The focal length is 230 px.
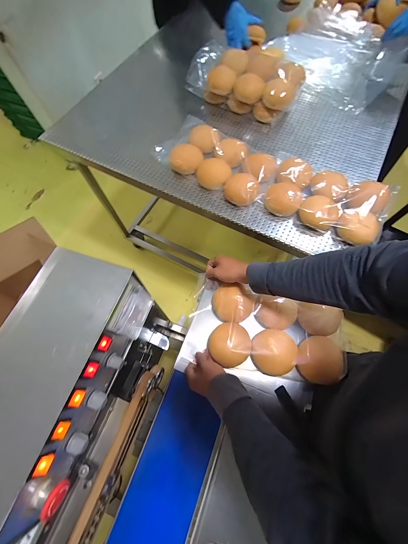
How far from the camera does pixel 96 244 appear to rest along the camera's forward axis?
1.544 meters

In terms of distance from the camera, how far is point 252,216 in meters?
0.640

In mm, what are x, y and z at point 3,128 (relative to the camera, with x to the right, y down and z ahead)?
(-1653, -1179, 1896)

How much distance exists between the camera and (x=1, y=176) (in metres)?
1.882

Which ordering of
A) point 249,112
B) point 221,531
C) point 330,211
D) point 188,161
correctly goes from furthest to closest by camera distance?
point 249,112, point 188,161, point 330,211, point 221,531

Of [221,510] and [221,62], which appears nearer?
[221,510]

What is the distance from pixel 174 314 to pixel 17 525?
1.181m

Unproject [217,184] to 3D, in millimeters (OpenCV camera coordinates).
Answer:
(39, -255, 667)

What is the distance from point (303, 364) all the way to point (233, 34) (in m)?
1.175

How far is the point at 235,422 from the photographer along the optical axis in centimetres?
37.4

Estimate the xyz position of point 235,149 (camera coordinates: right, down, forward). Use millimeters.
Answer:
(97, -371, 699)

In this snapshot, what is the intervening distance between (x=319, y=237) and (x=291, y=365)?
0.331 m

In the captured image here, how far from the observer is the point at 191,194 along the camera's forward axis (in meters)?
0.677

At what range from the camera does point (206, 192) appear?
26.59 inches

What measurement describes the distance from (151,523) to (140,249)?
124.7 centimetres

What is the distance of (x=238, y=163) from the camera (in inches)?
27.45

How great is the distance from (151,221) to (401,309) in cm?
149.3

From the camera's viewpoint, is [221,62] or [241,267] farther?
[221,62]

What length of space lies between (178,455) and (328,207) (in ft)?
2.855

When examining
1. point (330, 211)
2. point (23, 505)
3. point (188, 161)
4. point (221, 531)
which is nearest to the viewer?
point (23, 505)

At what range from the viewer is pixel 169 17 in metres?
1.066

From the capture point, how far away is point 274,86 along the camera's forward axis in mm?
726
